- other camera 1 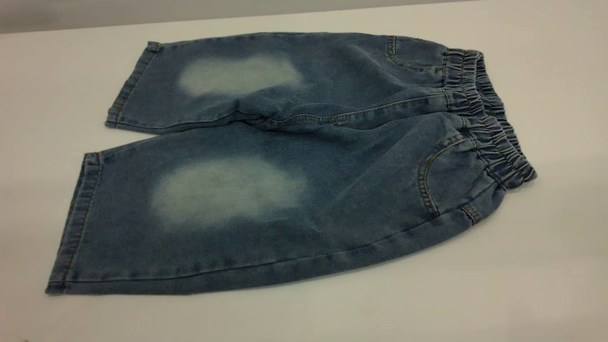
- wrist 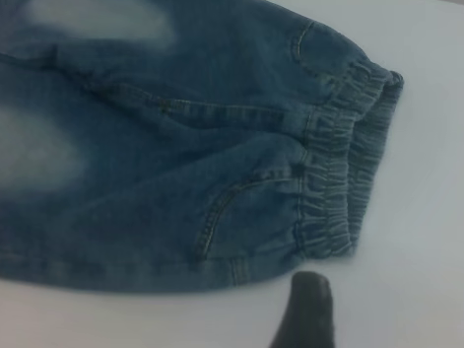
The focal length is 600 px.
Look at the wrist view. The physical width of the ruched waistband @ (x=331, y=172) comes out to 0.064 m.
